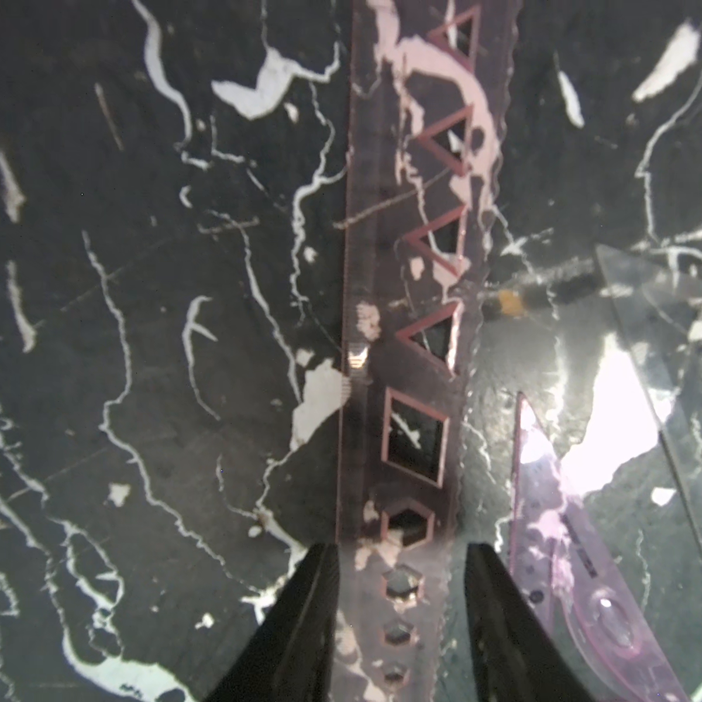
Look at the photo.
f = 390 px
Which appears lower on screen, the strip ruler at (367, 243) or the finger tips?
The finger tips
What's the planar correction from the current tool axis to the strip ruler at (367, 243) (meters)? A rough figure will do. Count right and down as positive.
(-0.01, -0.07)
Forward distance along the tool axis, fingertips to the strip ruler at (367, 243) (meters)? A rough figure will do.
0.02
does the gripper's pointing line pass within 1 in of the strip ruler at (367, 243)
Nope
